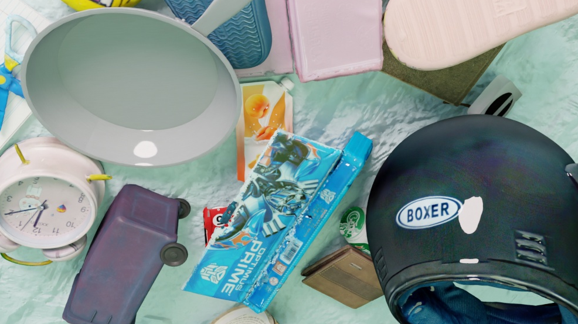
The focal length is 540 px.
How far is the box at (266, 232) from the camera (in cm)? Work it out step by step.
Edges: (358, 132), (244, 304)
True size ≈ 24.1 cm
Size in pixels = √((358 − 244)² + (304 − 132)²) = 206 px
Distance = focal length × true size ÷ size in pixels = 540 × 24.1 ÷ 206 = 63.2 cm
